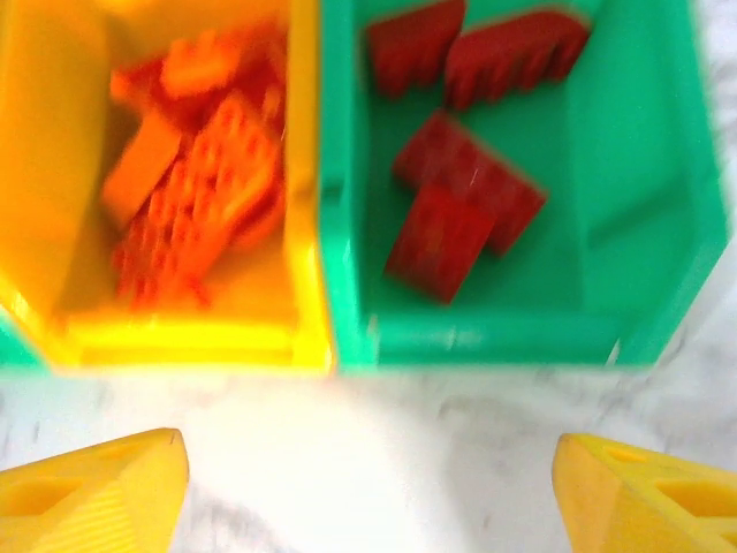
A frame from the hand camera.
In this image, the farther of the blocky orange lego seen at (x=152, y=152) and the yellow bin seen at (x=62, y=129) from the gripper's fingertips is the yellow bin.
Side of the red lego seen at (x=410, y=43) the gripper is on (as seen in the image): left
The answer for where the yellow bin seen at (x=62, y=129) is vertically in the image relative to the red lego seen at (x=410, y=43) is down.
